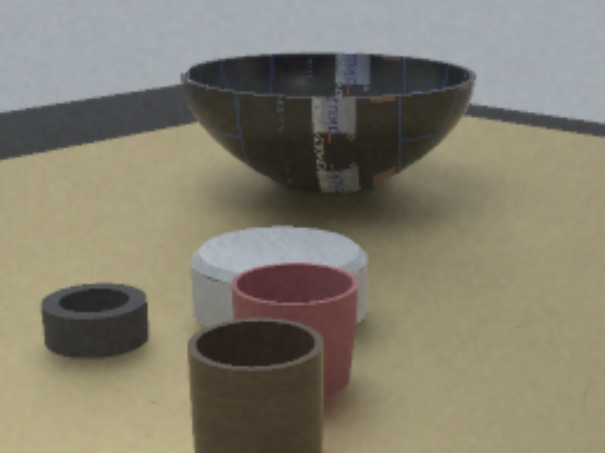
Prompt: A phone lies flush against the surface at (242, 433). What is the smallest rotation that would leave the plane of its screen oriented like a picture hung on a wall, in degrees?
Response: 1°

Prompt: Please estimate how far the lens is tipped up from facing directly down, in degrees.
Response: 74°

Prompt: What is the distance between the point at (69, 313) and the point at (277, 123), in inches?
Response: 9.7 inches

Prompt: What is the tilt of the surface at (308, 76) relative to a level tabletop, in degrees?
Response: 70°

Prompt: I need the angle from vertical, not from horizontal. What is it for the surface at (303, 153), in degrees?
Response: 41°

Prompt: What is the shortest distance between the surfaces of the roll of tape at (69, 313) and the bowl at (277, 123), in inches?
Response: 8.0 inches

